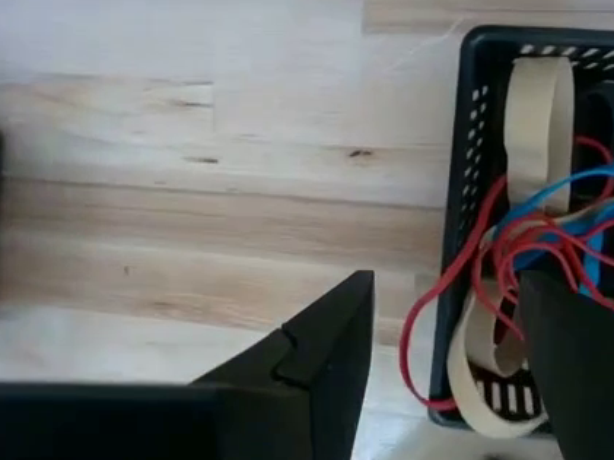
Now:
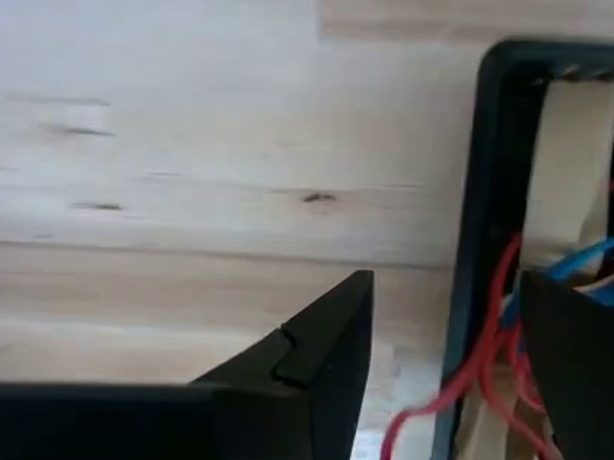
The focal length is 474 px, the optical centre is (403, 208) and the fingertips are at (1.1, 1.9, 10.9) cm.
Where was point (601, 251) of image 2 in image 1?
[567, 185]
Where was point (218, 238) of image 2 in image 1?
[287, 185]
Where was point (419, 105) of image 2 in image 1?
[433, 82]
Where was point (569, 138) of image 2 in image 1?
[532, 100]
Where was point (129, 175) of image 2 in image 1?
[225, 137]
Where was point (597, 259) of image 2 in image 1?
[566, 193]
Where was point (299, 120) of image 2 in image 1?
[347, 94]
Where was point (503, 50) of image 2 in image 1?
[476, 34]
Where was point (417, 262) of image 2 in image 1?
[433, 204]
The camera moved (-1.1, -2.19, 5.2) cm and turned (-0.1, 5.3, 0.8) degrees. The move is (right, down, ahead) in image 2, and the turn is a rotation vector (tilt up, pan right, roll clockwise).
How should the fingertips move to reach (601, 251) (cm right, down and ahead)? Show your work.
In image 1: (567, 185)
Lens distortion: small
Corrected for the turn = (567, 185) rotated by (0.1, -5.3, -0.8) degrees = (519, 183)
Shift in x = 519 - 601 = -82 px
Pixels from centre = 519 - 403 = 116 px
Depth = (focal length * move right - pixels from centre * move ahead) / shift = (474 * (-1.1) - 116 * 5.2) / (-82) = (-521.4 - 603.2) / (-82) = -1124.6 / (-82) = 13.7 cm
Right of the camera = (x - centre x) * depth / focal length = (601 - 403) * 13.7 / 474 = 5.7 cm
Down from the camera = (y - centre y) * depth / focal length = (251 - 208) * 13.7 / 474 = 1.2 cm
From the fingertips = (right, down, depth) - fingertips = (5.7, 1.2, 13.7) - (1.1, 1.9, 10.9) = (4.6, -0.7, 2.8) cm
Between the fingers? no
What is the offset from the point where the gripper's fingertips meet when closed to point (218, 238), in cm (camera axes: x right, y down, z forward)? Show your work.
In image 1: (287, 185)
Lens distortion: small
Corrected for the turn = (287, 185) rotated by (0.1, -5.3, -0.8) degrees = (239, 186)
Shift in y = 186 - 238 = -52 px
Pixels from centre = 186 - 208 = -22 px
Depth = (focal length * move down - pixels from centre * move ahead) / shift = (474 * (-2.19) - (-22) * 5.2) / (-52) = (-1038.06 - (-114.4)) / (-52) = -923.66 / (-52) = 17.8 cm
Right of the camera = (x - centre x) * depth / focal length = (218 - 403) * 17.8 / 474 = -6.9 cm
Down from the camera = (y - centre y) * depth / focal length = (238 - 208) * 17.8 / 474 = 1.1 cm
From the fingertips = (right, down, depth) - fingertips = (-6.9, 1.1, 17.8) - (1.1, 1.9, 10.9) = (-8.0, -0.8, 6.9) cm
Between the fingers? no
